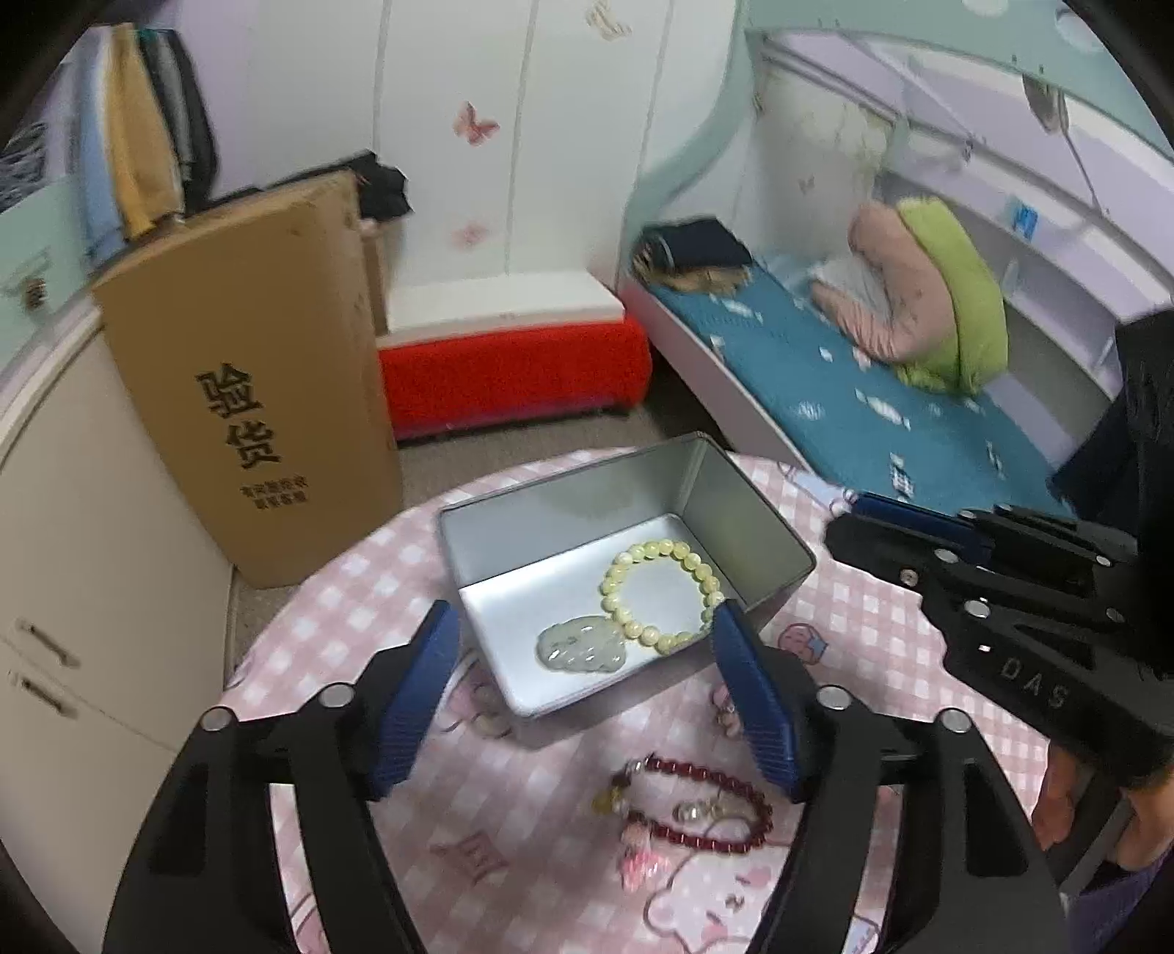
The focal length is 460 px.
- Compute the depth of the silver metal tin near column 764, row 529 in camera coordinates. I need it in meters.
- Its depth is about 0.210 meters.
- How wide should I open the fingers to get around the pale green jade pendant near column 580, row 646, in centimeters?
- Roughly 2.9 centimeters.
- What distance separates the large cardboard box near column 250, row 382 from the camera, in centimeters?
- Looks like 57.4 centimeters.
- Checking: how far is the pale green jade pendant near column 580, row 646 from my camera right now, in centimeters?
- It's about 21.2 centimeters away.
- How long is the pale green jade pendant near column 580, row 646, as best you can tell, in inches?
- It's 1.7 inches long.
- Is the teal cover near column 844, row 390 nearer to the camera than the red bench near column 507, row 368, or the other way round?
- That would be the teal cover.
